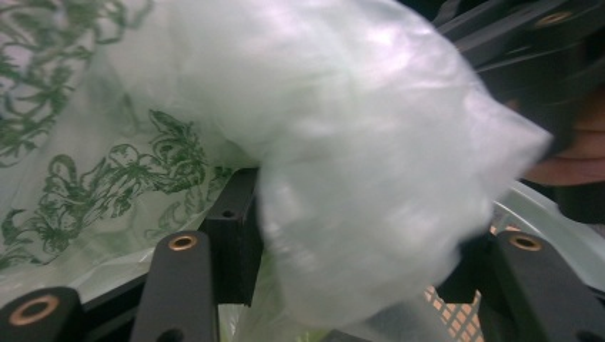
What distance is pixel 464,26 from the camera at? No need to be exact. Reply in plain English.
Answer: Roughly 10 cm from the viewpoint.
distance from pixel 393,90 to pixel 130,292? No need to be exact. Reply in plain English.
Answer: About 7 cm.
Where along the depth axis is pixel 130,292, counting from the camera? No need to be exact. Reply in plain English.
Answer: 6 cm.
Give the depth of pixel 393,90 relative to the camera. No need to be exact. Reply in plain English.
Answer: The depth is 8 cm.
